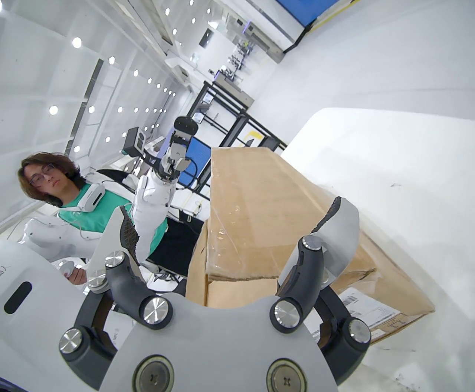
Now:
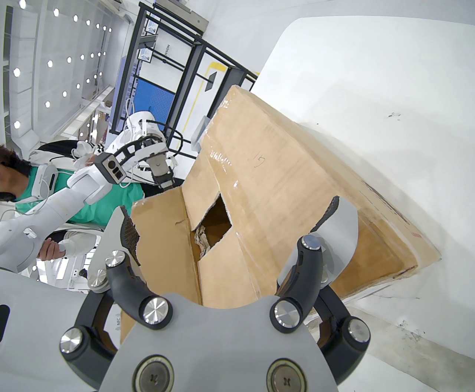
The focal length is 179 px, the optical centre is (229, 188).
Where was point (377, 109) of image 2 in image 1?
[382, 180]
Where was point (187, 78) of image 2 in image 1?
[228, 140]
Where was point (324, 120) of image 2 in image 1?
[338, 184]
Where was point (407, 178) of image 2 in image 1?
[405, 237]
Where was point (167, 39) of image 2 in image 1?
[218, 109]
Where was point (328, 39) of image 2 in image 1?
[345, 125]
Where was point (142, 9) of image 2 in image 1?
[205, 86]
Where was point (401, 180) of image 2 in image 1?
[401, 238]
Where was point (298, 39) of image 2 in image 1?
[323, 122]
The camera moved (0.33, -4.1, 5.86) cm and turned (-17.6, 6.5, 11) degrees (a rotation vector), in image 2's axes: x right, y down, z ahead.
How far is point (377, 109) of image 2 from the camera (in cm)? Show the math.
Same point in image 1: (382, 180)
Lens distortion: too large to triangulate
Estimated depth ≈ 24.3 cm
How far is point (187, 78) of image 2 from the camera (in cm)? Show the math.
Same point in image 1: (228, 140)
Lens distortion: small
Without the rotation = (228, 140) rotated by (17.6, -6.5, -11) degrees = (189, 76)
Shift in x = 189 - 187 = 2 px, too small to triangulate
Estimated depth ≈ 124.0 cm
